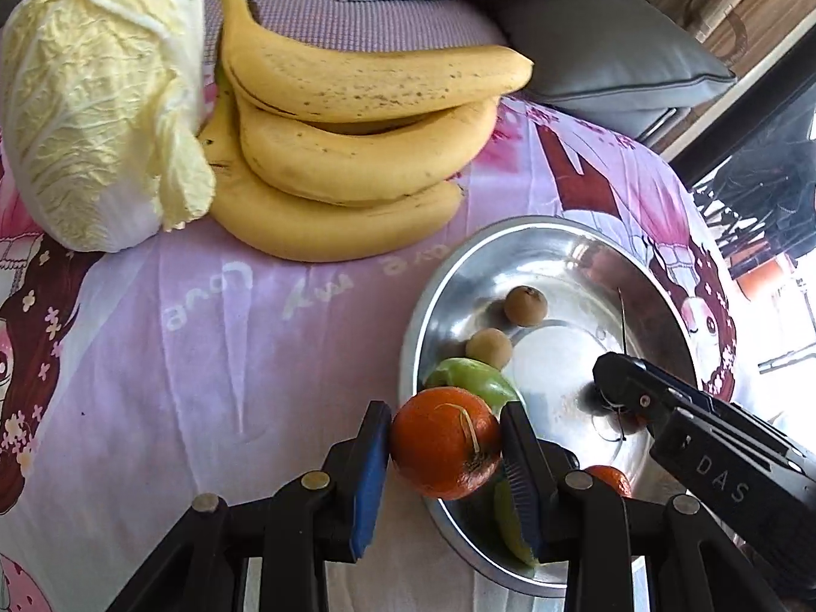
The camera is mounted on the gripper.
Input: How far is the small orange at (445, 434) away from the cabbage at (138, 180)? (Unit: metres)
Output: 0.159 m
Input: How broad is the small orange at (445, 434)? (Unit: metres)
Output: 0.035 m
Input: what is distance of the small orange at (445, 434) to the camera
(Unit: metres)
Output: 0.105 m
